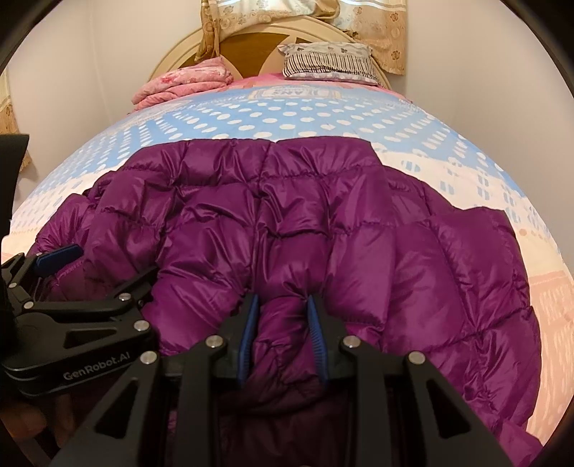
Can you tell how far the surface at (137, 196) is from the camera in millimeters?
135mm
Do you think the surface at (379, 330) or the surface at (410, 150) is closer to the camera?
The surface at (379, 330)
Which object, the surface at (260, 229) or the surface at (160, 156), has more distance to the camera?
The surface at (160, 156)
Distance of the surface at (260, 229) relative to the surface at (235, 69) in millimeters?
1611mm
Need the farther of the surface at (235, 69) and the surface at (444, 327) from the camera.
The surface at (235, 69)
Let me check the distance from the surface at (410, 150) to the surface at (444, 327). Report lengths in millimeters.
301mm
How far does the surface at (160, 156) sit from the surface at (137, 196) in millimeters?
50mm
